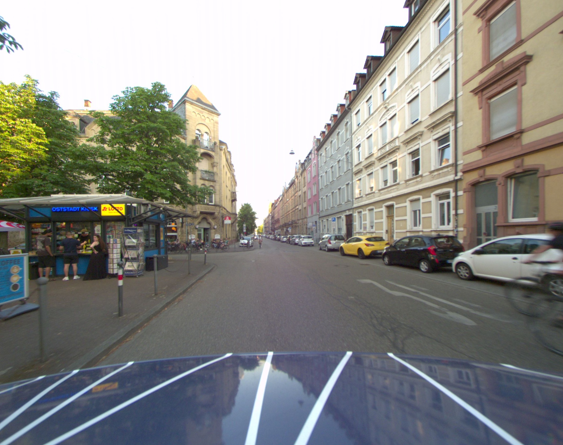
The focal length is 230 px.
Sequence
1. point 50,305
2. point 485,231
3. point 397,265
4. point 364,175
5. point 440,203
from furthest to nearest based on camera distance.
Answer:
1. point 364,175
2. point 440,203
3. point 485,231
4. point 397,265
5. point 50,305

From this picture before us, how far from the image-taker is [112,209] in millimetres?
8151

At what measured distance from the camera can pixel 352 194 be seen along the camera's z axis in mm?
26442

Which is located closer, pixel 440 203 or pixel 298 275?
pixel 298 275

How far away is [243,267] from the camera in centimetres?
1201

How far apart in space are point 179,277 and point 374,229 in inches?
702

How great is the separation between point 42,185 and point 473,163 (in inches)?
865

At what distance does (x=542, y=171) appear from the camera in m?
9.39

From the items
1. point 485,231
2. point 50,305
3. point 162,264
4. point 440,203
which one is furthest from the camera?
point 440,203

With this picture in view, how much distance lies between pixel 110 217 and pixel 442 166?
17.4 meters

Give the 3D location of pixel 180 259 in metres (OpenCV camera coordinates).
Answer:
(-7.63, 2.77, 17.04)

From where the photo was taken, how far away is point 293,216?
66.0m

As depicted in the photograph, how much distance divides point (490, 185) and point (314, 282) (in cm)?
1016

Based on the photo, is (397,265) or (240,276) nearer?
(240,276)

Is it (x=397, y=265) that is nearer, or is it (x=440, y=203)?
(x=397, y=265)

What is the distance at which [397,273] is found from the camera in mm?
9923

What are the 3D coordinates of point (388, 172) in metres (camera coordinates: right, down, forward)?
(8.54, -3.95, 19.40)

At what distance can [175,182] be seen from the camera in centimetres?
1424

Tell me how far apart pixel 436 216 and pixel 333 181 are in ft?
61.4

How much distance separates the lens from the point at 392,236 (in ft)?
63.8

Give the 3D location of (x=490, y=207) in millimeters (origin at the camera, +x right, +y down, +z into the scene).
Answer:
(9785, -665, 11480)

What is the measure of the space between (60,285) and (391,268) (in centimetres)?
1328

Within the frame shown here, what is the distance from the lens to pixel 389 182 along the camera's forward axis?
19396 millimetres
